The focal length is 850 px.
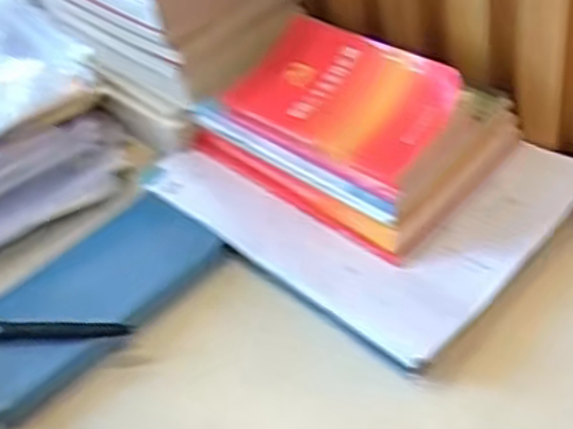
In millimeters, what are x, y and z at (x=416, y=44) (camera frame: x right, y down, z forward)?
(108, -142, 694)

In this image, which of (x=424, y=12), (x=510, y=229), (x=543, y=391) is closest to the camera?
(x=543, y=391)

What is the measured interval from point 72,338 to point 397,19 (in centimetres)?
35.7

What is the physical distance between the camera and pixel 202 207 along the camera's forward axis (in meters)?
0.686

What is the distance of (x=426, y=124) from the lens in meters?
0.602

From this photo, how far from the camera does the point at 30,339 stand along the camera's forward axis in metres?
0.597

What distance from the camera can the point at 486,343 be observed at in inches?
22.72

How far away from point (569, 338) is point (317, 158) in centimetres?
22.0

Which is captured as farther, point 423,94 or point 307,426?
point 423,94

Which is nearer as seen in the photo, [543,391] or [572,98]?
[543,391]

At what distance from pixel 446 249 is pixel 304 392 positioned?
0.478 ft

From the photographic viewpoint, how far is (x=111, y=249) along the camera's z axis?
0.693m

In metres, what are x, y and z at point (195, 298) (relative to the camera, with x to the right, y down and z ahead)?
(-0.066, 0.062, 0.634)

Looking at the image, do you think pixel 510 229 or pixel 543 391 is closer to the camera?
pixel 543 391

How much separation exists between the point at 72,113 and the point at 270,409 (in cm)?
32.5

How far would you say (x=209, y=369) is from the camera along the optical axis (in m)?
0.595

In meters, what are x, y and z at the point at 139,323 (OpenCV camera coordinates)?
(-0.106, 0.079, 0.628)

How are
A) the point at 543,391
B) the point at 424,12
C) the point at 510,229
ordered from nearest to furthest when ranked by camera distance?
the point at 543,391 < the point at 510,229 < the point at 424,12

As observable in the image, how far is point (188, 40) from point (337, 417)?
32.4 centimetres

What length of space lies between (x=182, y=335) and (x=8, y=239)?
0.625 feet

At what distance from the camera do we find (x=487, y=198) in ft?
2.092

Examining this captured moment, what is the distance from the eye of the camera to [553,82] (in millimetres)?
615

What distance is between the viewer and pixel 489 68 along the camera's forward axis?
0.648 meters
